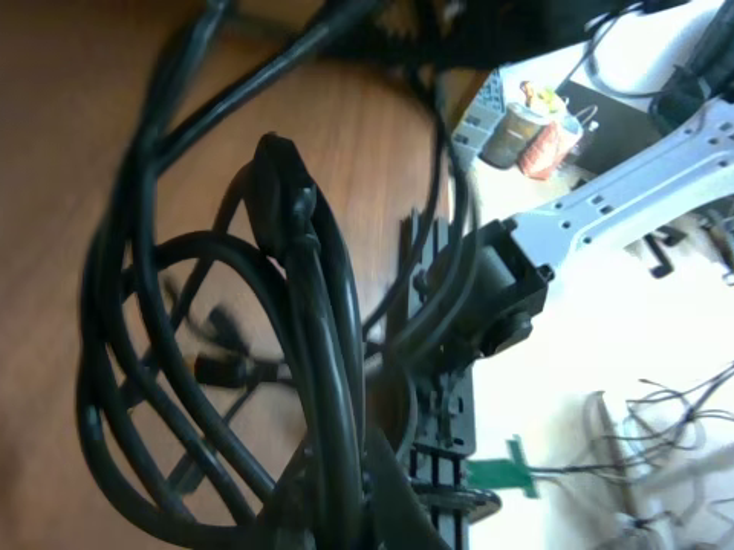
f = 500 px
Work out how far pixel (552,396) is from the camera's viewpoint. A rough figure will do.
1.72 m
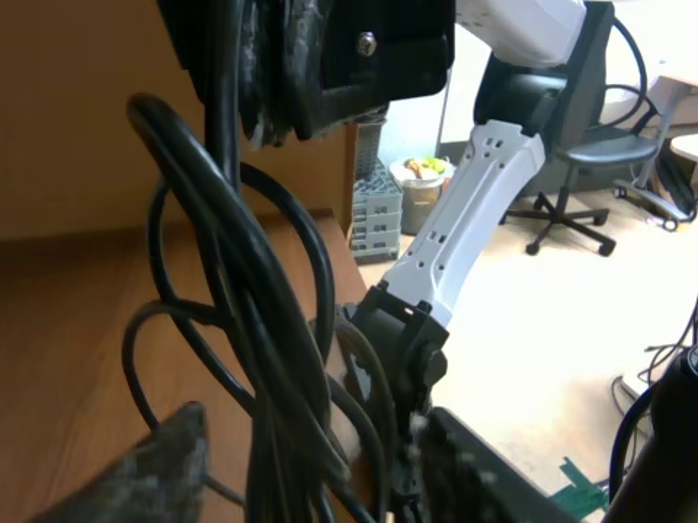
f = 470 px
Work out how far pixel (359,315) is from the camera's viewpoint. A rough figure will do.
0.45 m
